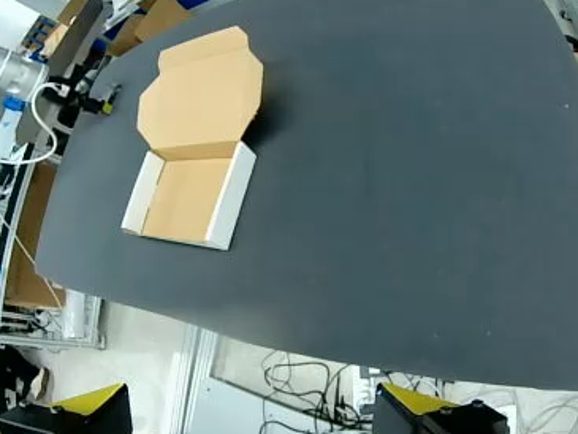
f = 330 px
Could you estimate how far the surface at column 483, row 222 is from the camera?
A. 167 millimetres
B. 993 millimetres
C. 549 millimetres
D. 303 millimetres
D

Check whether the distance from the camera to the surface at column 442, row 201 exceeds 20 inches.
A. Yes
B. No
B

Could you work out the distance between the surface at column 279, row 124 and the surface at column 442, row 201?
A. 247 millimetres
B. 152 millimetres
A

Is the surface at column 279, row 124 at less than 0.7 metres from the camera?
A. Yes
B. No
A

